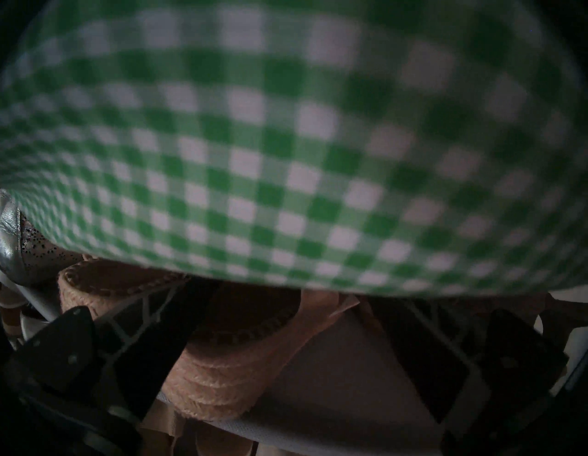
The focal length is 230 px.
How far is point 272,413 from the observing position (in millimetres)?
115

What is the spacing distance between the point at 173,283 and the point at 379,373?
0.18 meters

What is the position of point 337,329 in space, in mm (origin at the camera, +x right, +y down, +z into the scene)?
(46, 106, 216)

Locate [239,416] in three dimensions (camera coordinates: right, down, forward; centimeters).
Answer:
(-2.8, 10.5, 10.6)

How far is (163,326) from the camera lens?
0.234 ft

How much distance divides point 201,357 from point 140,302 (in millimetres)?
36

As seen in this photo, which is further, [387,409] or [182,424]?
[182,424]

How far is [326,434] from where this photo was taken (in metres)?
0.11

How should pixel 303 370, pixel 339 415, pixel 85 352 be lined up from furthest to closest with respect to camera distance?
pixel 303 370, pixel 339 415, pixel 85 352

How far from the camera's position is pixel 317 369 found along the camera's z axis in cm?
15.9

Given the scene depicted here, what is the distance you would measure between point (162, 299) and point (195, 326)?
0.03 metres

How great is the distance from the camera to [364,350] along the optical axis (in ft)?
0.63

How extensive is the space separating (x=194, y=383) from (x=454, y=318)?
11.2cm

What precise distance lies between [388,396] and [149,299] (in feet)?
0.57

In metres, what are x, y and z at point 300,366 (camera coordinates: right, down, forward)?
(0.007, 0.107, 0.158)

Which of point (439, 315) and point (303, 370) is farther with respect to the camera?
point (303, 370)

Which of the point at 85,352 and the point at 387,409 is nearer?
the point at 85,352

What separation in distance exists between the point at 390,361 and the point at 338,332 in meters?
0.05

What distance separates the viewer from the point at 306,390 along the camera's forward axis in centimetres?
13.8

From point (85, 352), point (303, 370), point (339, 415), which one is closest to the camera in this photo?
point (85, 352)

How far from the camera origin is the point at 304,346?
0.594ft

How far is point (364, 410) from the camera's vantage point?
0.13m

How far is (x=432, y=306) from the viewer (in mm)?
74
